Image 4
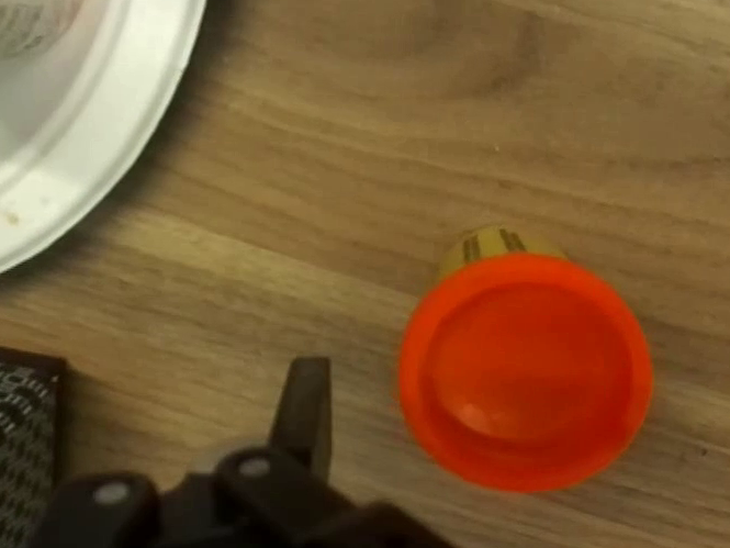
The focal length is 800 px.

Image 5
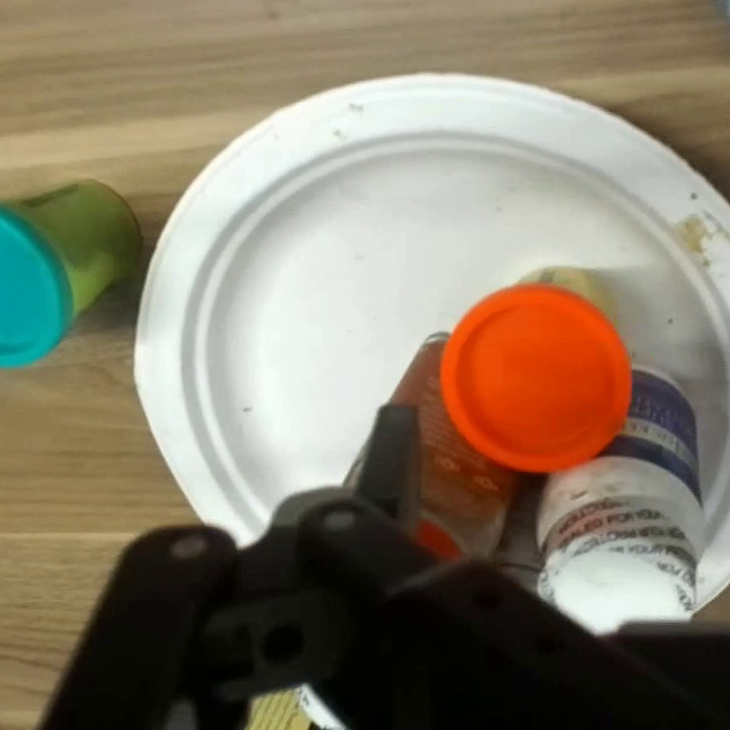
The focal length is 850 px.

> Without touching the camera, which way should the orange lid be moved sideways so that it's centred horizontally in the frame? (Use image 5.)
left
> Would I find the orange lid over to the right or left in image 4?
right
